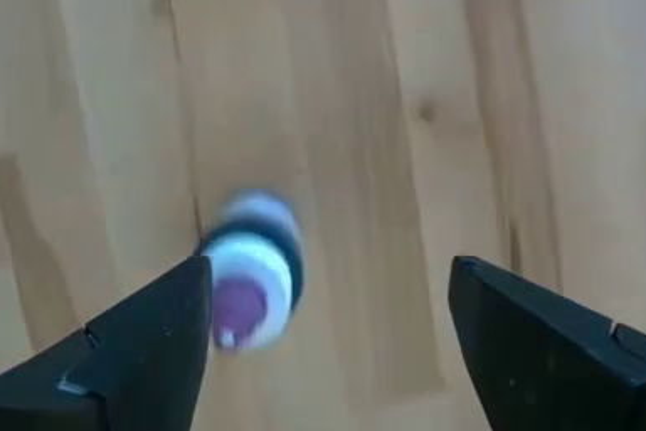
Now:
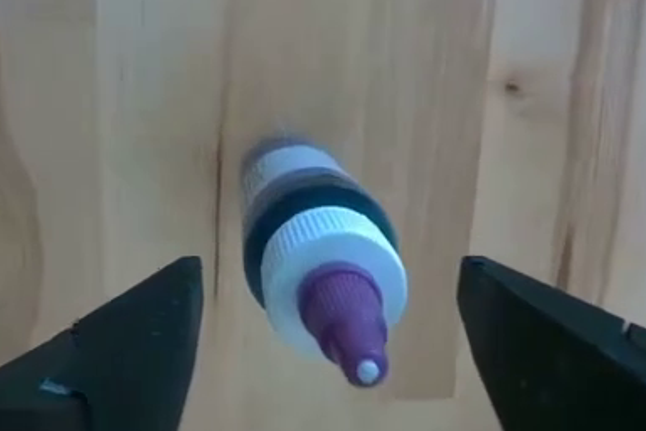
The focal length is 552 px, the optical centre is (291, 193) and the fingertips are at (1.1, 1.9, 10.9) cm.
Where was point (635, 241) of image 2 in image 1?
[577, 228]
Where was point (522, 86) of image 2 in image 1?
[436, 112]
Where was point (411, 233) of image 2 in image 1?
[370, 251]
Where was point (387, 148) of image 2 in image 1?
[333, 184]
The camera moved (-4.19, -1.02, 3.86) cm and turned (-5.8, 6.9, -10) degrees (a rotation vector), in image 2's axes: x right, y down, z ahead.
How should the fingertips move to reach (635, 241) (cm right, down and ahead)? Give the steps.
Match in image 1: (577, 228)
Lens distortion: small
Without the rotation = (577, 228) rotated by (5.8, -6.9, 10) degrees = (491, 213)
Disparity in x = 491 - 635 = -144 px
Pixels from centre = 491 - 291 = 200 px
Depth = (focal length × move right - pixels from centre × move ahead) / disparity = (552 × (-4.19) - 200 × 3.86) / (-144) = (-2312.88 - 772) / (-144) = -3084.88 / (-144) = 21.4 cm
Right of the camera ≈ 13.5 cm
Down from the camera ≈ 1.9 cm
Offset = (right, down, depth) - fingertips = (13.5, 1.9, 21.4) - (1.1, 1.9, 10.9) = (12.4, 0.0, 10.5) cm
Is that point where the fingertips would close? no
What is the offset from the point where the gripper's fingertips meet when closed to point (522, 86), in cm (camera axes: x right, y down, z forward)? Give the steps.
Match in image 1: (436, 112)
Lens distortion: small
Without the rotation = (436, 112) rotated by (5.8, -6.9, 10) degrees = (385, 78)
Disparity in x = 385 - 522 = -137 px
Pixels from centre = 385 - 291 = 94 px
Depth = (focal length × move right - pixels from centre × move ahead) / disparity = (552 × (-4.19) - 94 × 3.86) / (-137) = (-2312.88 - 362.84) / (-137) = -2675.72 / (-137) = 19.5 cm
Right of the camera = (x - centre x) × depth / focal length = (522 - 291) × 19.5 / 552 = 8.2 cm
Down from the camera = (y - centre y) × depth / focal length = (86 - 193) × 19.5 / 552 = -3.8 cm
Offset = (right, down, depth) - fingertips = (8.2, -3.8, 19.5) - (1.1, 1.9, 10.9) = (7.1, -5.7, 8.6) cm
Is that point where the fingertips would close? no
